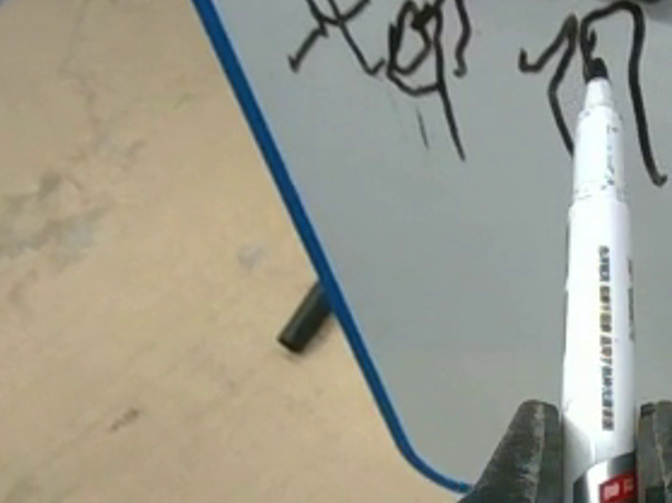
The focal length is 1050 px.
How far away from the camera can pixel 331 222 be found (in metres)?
0.29

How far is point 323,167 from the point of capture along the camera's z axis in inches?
10.98

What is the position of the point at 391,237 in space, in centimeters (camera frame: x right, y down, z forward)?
(1.5, -0.4, 28.0)

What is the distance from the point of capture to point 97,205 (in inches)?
22.43

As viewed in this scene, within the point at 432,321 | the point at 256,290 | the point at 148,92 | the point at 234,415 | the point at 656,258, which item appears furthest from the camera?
the point at 148,92

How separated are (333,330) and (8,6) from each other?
0.40m

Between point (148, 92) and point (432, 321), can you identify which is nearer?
point (432, 321)

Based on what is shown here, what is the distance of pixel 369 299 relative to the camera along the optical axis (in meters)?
0.30

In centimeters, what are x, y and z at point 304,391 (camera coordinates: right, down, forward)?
(-1.1, 5.6, 43.3)

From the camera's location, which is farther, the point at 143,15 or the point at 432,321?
the point at 143,15

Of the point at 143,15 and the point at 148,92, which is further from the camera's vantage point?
the point at 143,15

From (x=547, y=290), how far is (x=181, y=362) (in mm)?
245

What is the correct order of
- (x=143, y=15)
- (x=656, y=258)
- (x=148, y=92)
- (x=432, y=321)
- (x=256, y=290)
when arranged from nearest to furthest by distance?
(x=656, y=258), (x=432, y=321), (x=256, y=290), (x=148, y=92), (x=143, y=15)

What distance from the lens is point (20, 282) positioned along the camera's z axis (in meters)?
0.56

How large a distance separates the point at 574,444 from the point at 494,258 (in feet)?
0.45

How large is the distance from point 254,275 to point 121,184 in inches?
4.66

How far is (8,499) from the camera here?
472 millimetres

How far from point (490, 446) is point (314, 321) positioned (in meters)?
0.15

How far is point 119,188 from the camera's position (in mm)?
571

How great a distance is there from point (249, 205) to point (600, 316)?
386 millimetres

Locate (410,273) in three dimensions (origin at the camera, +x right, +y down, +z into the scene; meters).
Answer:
(0.020, 0.006, 0.285)

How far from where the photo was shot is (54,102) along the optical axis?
2.127ft

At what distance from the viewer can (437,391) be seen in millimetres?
310
